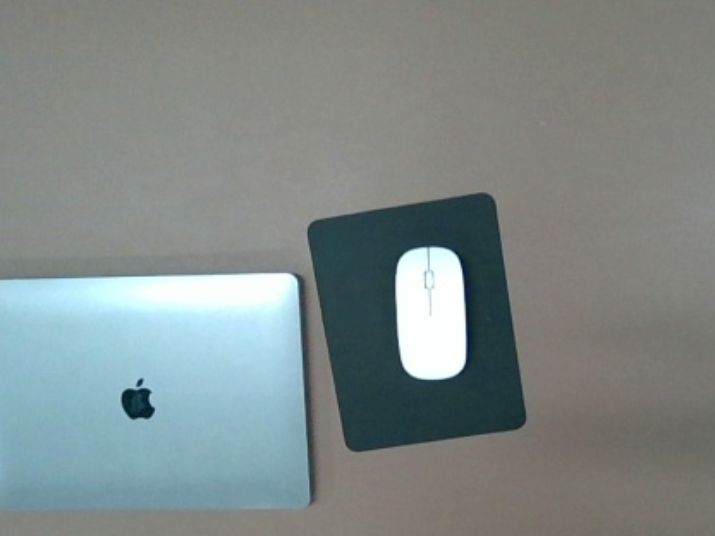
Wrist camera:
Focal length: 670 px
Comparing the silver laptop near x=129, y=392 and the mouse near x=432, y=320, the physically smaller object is the mouse.
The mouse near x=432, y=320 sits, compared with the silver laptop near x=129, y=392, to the right in the photo.
